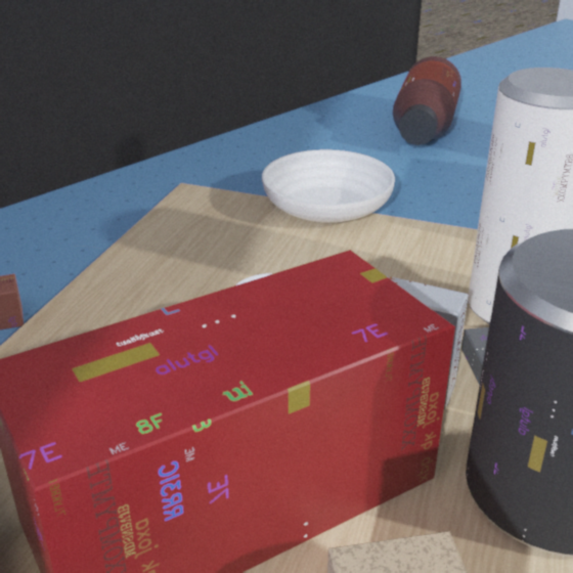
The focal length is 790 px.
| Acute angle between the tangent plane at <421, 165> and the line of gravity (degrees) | 90 |
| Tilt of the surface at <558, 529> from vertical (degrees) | 0 |
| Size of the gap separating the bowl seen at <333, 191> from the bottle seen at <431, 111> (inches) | 3 |
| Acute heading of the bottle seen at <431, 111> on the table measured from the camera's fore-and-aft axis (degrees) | 15 |
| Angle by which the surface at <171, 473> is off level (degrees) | 90 |
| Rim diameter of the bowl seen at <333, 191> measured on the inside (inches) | 4 |
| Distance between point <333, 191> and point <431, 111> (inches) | 5 |
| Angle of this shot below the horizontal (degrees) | 32 |
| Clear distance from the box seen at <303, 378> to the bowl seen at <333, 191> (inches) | 6 |
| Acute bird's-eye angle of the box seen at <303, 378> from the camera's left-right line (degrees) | 31 |
